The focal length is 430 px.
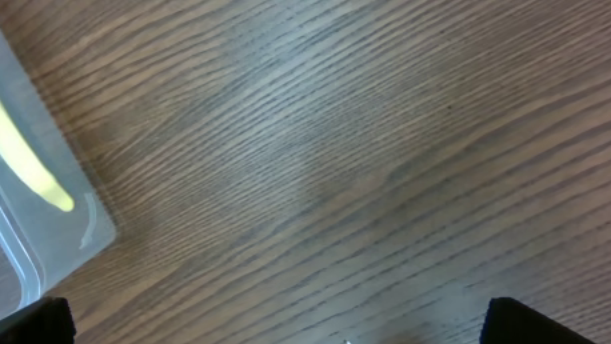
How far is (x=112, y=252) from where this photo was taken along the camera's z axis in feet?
0.96

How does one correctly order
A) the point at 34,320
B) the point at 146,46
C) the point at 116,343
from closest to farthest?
1. the point at 34,320
2. the point at 146,46
3. the point at 116,343

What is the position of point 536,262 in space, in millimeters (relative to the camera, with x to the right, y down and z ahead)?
(134, 52, 263)

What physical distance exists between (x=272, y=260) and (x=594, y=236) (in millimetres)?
187

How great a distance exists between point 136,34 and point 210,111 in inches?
2.73

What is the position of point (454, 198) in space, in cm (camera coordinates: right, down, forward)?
(8.7, 1.5, 26.2)

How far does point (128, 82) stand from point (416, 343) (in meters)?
0.25

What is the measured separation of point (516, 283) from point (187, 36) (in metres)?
0.25

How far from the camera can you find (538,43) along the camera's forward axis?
0.805 ft

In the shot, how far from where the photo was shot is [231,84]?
0.27 m

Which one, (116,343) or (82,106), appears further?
(116,343)

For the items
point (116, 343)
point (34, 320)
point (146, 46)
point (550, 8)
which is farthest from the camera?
point (116, 343)

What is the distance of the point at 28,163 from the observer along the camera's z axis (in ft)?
0.90

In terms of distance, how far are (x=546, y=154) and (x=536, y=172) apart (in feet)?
0.04

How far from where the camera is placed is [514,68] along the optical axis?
0.25m

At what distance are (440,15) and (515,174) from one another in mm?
100

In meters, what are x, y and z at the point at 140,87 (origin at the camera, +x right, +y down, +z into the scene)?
(-0.108, -0.055, 0.273)

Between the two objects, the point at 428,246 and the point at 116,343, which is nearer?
the point at 428,246

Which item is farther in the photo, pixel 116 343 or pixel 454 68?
pixel 116 343

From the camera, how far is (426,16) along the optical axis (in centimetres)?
24.9

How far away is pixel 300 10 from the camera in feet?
0.84

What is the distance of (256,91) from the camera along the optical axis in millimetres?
266

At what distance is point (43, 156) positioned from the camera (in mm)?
278
